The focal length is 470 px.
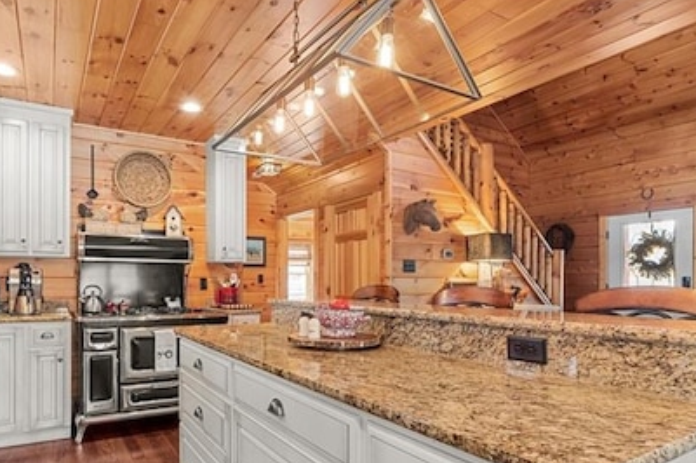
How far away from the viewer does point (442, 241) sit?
5617 mm

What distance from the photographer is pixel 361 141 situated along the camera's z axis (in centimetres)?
446

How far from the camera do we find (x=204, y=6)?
2.44m

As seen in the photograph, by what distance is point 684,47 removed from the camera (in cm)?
548

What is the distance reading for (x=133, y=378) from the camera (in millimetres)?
3419

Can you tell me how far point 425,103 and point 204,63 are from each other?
1649 mm

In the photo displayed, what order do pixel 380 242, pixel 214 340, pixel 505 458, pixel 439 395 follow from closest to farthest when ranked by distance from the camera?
pixel 505 458
pixel 439 395
pixel 214 340
pixel 380 242

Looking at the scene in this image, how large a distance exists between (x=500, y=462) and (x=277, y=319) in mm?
2323

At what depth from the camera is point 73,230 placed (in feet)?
12.9

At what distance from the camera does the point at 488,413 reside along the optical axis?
1.10m

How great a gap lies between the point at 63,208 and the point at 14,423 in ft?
5.68

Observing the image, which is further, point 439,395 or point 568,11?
point 568,11

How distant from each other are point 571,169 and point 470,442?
23.3ft

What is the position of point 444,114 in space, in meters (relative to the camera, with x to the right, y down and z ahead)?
(0.63, -0.79, 3.43)

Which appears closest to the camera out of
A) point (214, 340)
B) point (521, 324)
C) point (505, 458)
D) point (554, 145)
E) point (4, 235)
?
point (505, 458)

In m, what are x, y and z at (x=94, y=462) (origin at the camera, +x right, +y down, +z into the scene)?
(-1.72, 1.56, 2.83)

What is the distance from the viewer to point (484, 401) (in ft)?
3.98

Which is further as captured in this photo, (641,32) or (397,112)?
(397,112)

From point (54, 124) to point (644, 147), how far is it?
680 cm

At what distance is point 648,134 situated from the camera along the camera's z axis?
6.61 meters

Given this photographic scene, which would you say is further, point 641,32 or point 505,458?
point 641,32

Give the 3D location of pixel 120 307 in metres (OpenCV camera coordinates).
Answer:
(-2.06, 0.68, 3.91)

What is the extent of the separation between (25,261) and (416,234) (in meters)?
3.89
